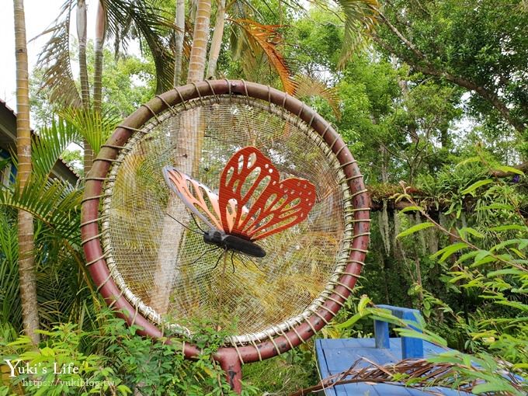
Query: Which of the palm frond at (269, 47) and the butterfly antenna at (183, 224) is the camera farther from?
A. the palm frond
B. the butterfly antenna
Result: A
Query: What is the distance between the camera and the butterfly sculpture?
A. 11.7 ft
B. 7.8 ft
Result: B
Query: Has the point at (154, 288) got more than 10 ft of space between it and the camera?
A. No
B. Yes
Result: A
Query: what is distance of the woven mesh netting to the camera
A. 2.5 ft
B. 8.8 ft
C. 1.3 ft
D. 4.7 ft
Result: B
